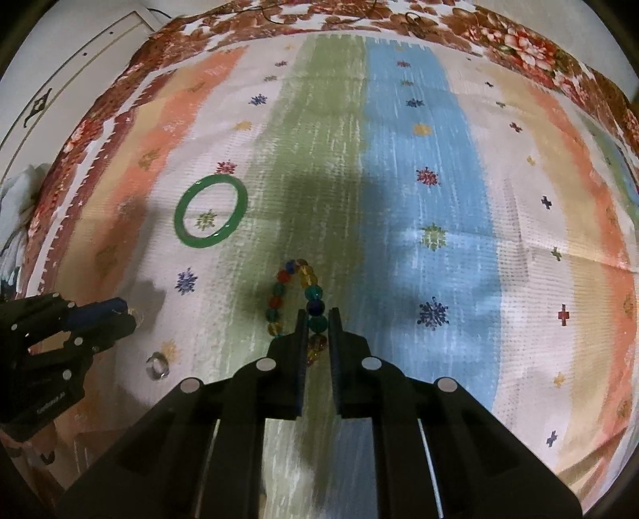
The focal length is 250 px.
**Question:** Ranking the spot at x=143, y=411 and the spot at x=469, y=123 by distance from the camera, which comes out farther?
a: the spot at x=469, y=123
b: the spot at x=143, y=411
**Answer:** a

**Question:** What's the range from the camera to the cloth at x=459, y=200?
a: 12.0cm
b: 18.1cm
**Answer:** b

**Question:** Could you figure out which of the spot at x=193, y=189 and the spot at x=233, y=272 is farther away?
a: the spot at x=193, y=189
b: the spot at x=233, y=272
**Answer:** a

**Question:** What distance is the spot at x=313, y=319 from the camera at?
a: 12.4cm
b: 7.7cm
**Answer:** a

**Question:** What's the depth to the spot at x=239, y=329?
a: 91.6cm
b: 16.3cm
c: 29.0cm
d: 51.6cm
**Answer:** b

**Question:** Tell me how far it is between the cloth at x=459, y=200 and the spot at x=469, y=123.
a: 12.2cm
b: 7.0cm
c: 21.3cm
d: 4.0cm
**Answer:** a

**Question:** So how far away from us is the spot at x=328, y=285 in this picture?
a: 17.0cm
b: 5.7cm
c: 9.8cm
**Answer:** a

